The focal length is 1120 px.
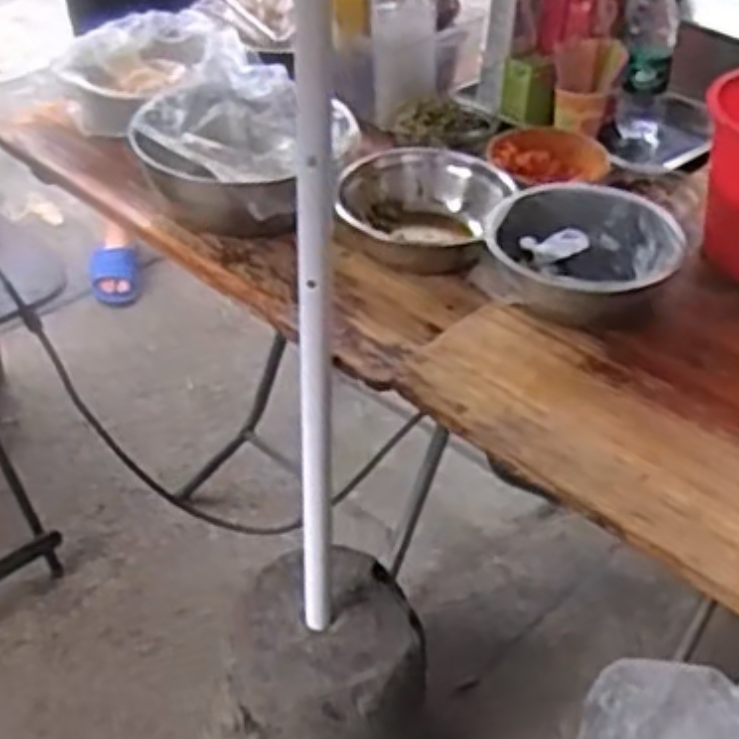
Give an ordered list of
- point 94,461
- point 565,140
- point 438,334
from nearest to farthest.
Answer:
point 438,334, point 565,140, point 94,461

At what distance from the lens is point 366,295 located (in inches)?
48.02

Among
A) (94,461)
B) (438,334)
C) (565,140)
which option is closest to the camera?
(438,334)

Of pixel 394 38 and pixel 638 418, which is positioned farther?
pixel 394 38

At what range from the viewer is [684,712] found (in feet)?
2.184

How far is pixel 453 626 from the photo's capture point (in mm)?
1742

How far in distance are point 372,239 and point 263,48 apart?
453 mm

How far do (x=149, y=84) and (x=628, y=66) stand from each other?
0.629 metres

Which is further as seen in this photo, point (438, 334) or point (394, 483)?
point (394, 483)

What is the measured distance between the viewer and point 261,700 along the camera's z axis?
1329mm

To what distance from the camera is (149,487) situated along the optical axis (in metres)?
1.886

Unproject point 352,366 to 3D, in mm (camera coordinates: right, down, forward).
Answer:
(-17, -3, 1125)

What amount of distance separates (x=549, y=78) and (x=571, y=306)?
0.462 metres

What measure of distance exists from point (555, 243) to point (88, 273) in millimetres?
1362

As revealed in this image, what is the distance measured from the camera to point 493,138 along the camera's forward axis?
1.392 metres

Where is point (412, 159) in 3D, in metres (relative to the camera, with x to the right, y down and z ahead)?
(0.051, -0.251, 1.331)

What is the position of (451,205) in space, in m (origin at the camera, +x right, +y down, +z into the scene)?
(0.098, -0.195, 1.319)

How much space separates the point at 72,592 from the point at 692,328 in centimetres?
107.7

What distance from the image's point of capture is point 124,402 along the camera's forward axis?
2013mm

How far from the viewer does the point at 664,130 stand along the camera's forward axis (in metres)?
1.516

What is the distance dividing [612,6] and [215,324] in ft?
3.498

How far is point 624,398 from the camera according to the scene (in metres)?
1.062

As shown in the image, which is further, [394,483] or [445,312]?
[394,483]
